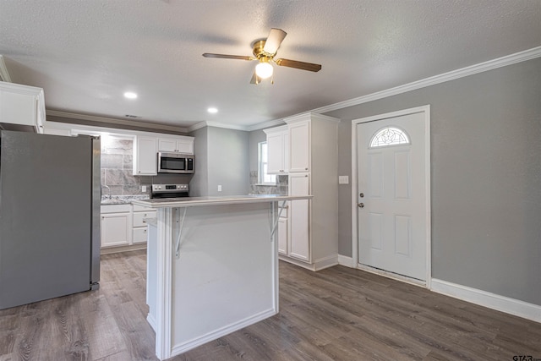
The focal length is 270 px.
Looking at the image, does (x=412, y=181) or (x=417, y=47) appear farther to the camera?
(x=412, y=181)

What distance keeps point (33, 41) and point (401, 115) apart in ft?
12.5

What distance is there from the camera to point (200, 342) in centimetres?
204

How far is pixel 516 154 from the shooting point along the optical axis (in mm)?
2521

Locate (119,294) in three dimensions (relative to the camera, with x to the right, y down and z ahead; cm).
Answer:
(-168, 127, 298)

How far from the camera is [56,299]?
2.87 metres

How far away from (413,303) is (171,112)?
4352mm

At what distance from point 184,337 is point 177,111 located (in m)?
3.54

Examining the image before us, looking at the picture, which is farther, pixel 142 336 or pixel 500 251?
pixel 500 251

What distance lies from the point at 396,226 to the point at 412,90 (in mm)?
1695

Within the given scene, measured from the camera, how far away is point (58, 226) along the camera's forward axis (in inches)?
115

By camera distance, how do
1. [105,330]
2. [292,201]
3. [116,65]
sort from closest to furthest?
[105,330] < [116,65] < [292,201]

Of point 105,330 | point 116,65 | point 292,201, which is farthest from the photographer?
point 292,201

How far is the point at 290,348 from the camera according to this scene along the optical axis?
2004 mm

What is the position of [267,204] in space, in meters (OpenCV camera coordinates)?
(-0.03, 0.22, 2.49)

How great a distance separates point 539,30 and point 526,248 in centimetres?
184

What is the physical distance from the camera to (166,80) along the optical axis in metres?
3.13

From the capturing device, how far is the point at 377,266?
3.65 m

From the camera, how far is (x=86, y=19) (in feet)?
6.39

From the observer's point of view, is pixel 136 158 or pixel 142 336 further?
pixel 136 158

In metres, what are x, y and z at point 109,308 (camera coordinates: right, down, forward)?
(-1.60, 1.27, 2.66)

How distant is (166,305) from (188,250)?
39 centimetres

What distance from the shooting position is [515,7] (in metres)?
1.81
